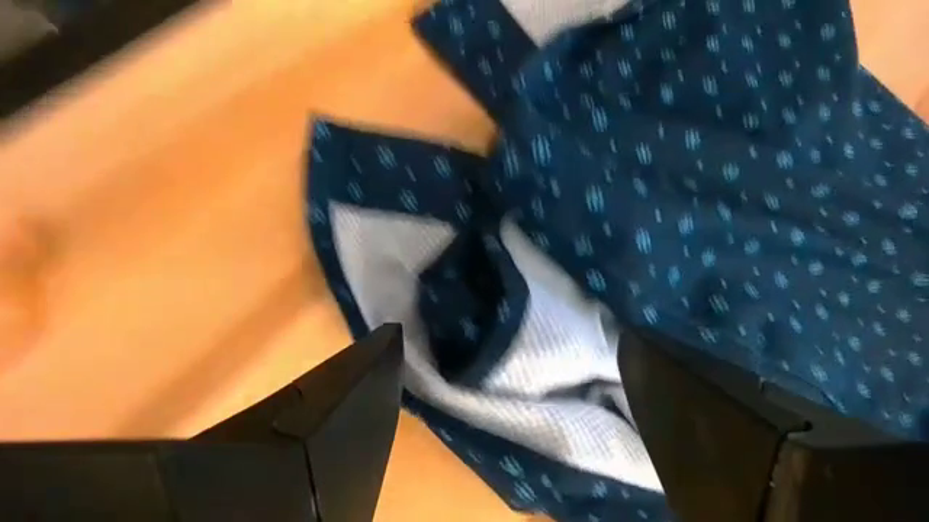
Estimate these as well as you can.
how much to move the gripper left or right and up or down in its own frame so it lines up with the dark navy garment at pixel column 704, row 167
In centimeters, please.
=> right by 7.1 centimeters / up by 3.0 centimeters
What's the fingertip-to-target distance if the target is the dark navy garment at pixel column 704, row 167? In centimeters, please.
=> approx 10.3 centimeters
